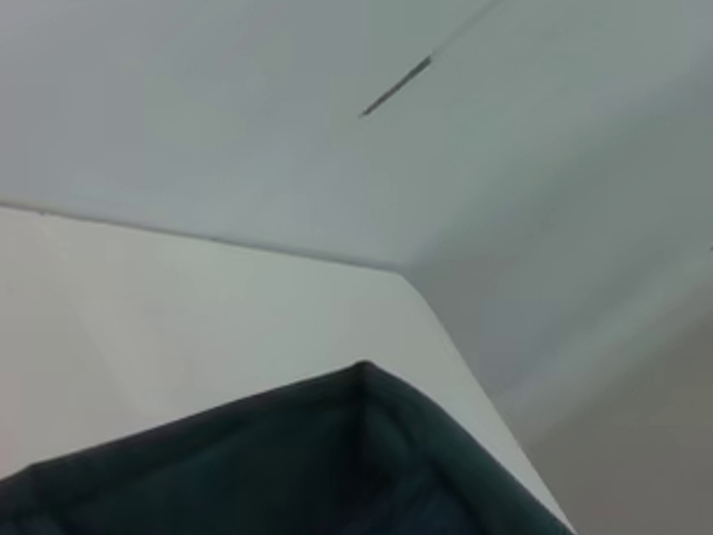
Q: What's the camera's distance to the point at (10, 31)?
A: Approximately 0.479 m.
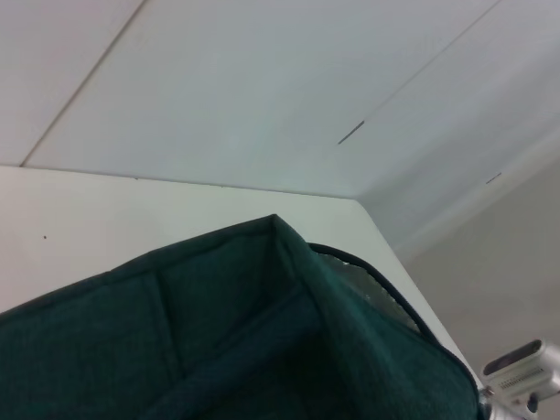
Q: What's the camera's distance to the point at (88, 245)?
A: Approximately 0.436 m.
